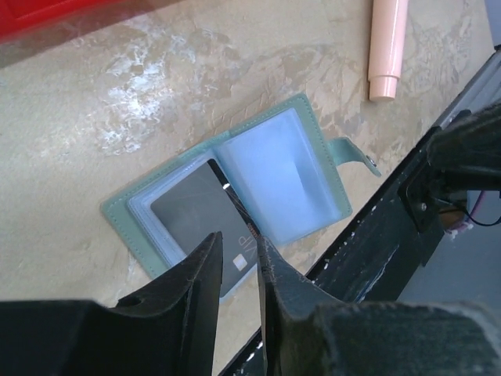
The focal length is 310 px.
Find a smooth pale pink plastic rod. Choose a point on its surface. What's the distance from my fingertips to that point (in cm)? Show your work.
Where the fingertips would meet: at (238, 241), depth ~ 14.8 cm
Smooth pale pink plastic rod: at (387, 46), depth ~ 29.9 cm
Forward = object depth - fingertip depth = 29.9 - 14.8 = 15.1 cm
Right of the fingertips ~ 13.8 cm
Down from the fingertips ~ -16.7 cm
Total distance = sqrt(forward**2 + right**2 + down**2) = sqrt(15.1**2 + 13.8**2 + (-16.7)**2) = 26.4 cm
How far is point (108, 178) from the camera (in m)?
0.186
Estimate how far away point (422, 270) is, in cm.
38.1
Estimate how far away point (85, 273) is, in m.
0.180
